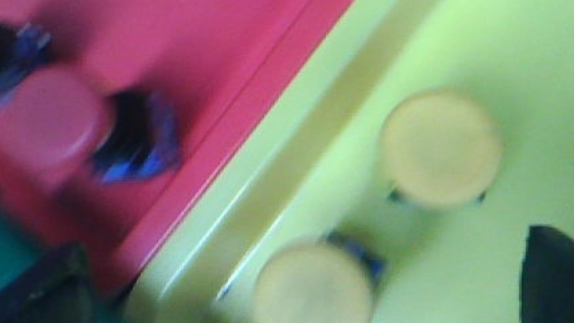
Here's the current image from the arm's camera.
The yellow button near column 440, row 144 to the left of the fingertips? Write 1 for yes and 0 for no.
0

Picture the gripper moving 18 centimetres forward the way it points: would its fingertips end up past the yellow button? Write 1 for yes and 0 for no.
1

